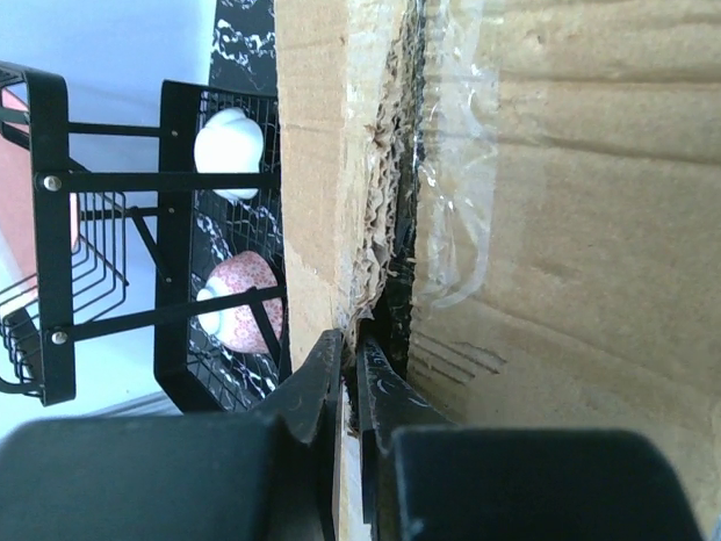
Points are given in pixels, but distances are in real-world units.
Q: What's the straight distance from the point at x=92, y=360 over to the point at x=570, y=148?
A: Roughly 738mm.
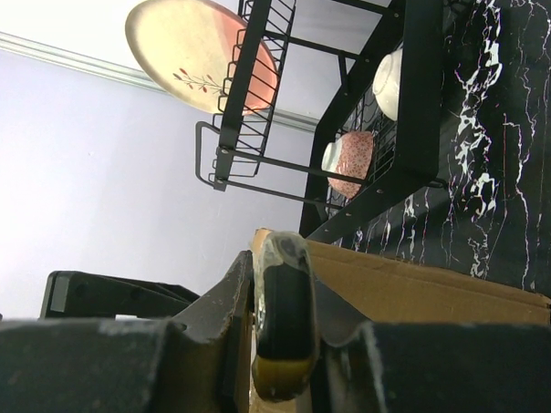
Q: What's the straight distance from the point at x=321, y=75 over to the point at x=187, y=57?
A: Roughly 362mm.
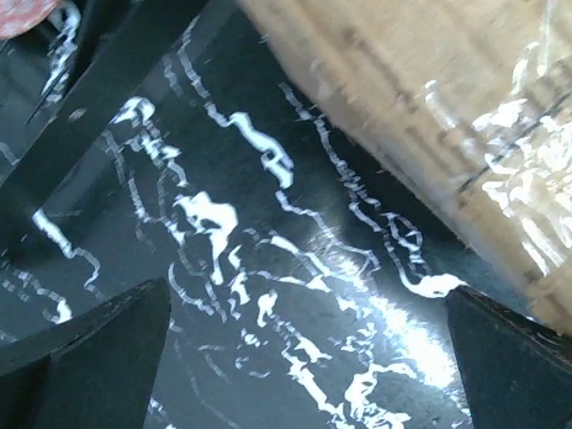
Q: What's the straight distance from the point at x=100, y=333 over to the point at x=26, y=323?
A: Roughly 273mm.
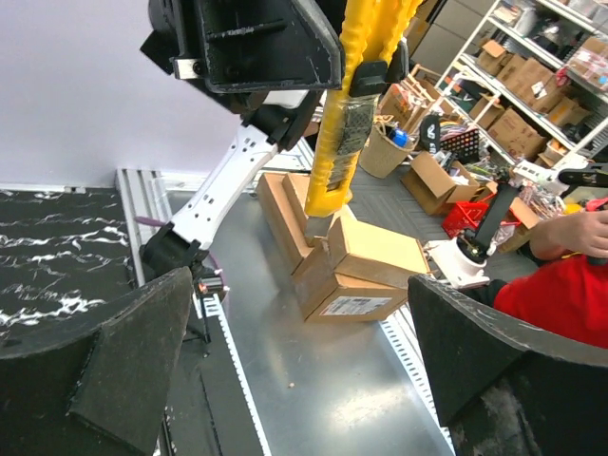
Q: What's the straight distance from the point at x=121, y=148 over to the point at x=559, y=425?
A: Roughly 831mm.
